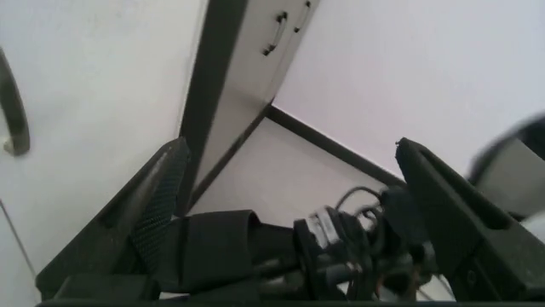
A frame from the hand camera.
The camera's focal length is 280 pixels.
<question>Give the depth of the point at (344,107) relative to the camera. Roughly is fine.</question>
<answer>135 cm.</answer>
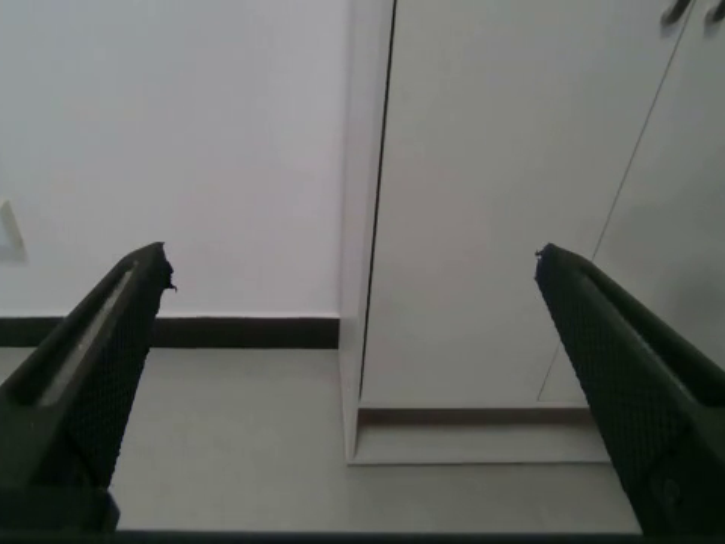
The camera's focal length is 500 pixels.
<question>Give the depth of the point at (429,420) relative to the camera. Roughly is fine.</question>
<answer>70 cm.</answer>
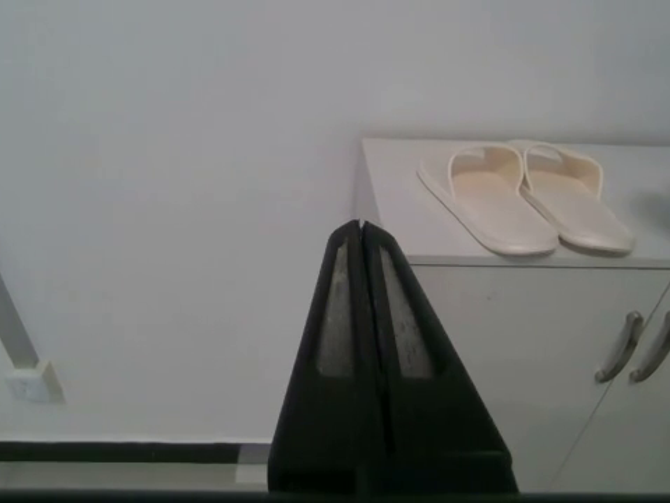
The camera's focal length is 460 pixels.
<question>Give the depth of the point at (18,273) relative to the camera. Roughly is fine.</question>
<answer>61 cm.</answer>
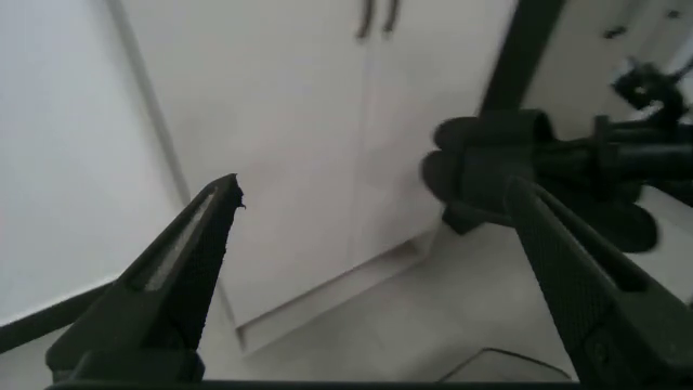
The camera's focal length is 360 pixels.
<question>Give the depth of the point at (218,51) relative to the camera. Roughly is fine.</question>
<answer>27 cm.</answer>
